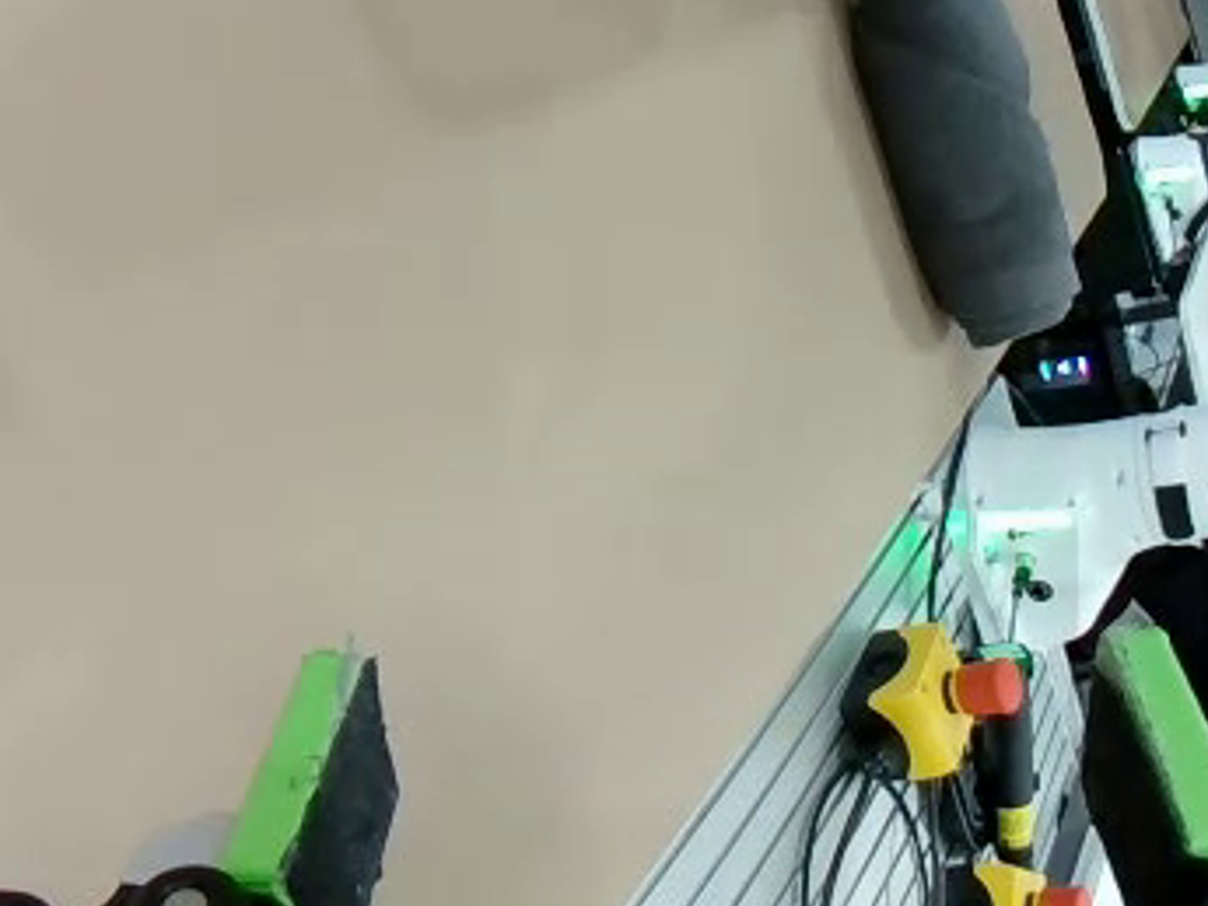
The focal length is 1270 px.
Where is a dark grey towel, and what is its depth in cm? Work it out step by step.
Pixel: (943, 71)
Opposite edges: (887, 158), (1031, 114)
Apparent size = √((1031 - 887)² + (158 - 114)²) = 151 px
Real size ≈ 7.6 cm
Distance = focal length · real size / apparent size = 1270 · 7.6 / 151 = 63.9 cm
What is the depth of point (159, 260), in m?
0.256
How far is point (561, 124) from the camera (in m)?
0.400
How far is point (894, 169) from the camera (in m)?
0.636
